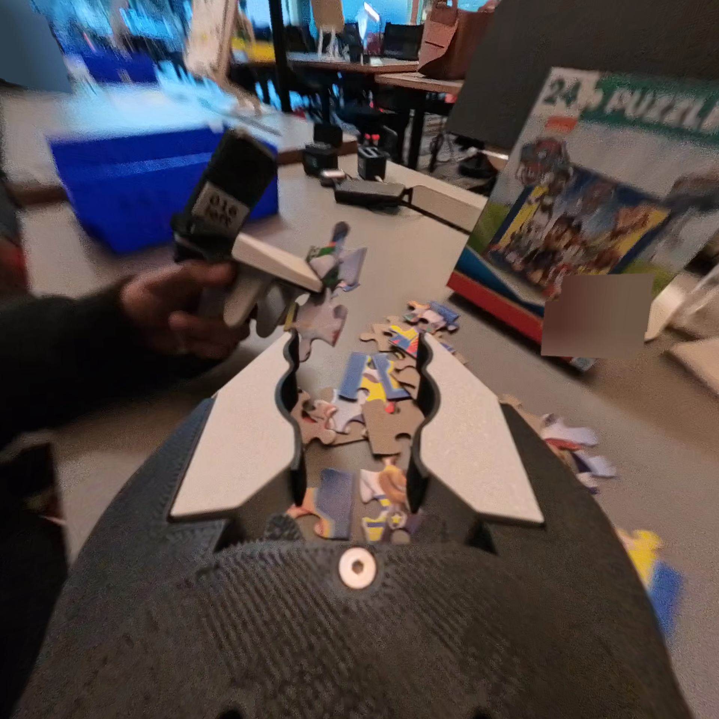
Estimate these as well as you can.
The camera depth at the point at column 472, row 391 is 95 mm.
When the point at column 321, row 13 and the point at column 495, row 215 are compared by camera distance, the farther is the point at column 321, row 13.
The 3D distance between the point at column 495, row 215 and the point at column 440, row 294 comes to 108 mm.
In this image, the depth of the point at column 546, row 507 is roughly 63 mm.
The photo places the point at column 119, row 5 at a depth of 1537 mm.
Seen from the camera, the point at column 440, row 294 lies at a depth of 397 mm.
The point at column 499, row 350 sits 331 mm from the camera.
